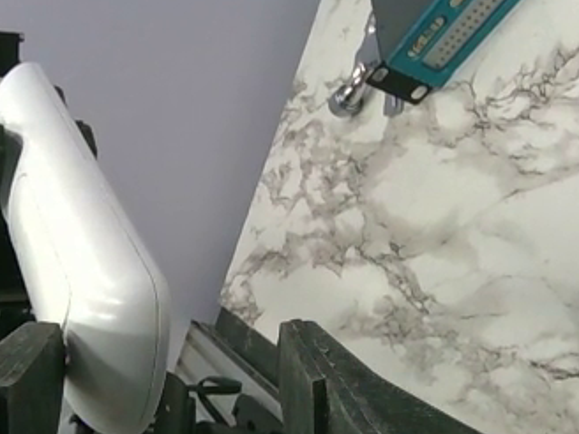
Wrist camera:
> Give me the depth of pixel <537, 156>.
about 370 millimetres
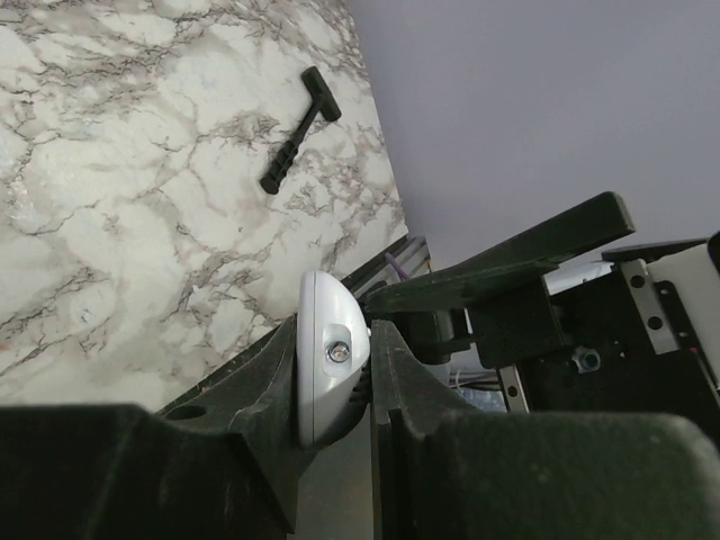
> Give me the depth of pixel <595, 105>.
about 651 millimetres
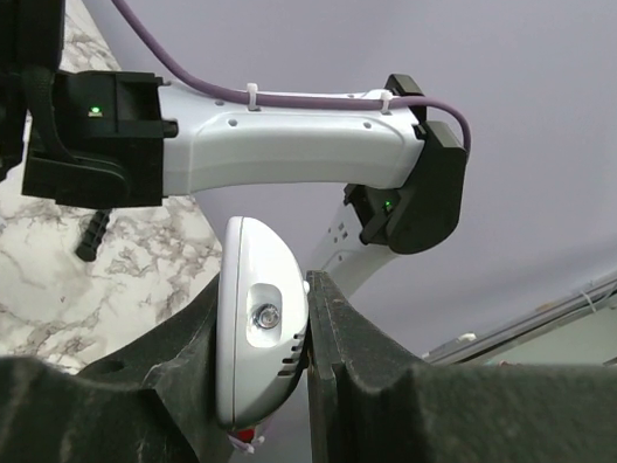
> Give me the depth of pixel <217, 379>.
about 96 millimetres
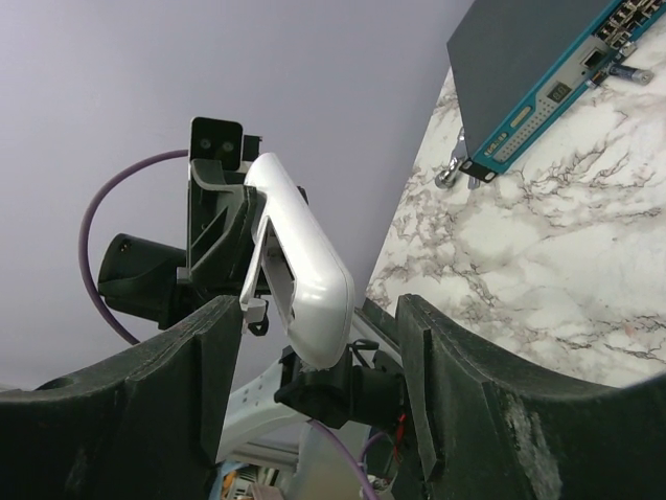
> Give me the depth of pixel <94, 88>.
about 634 millimetres
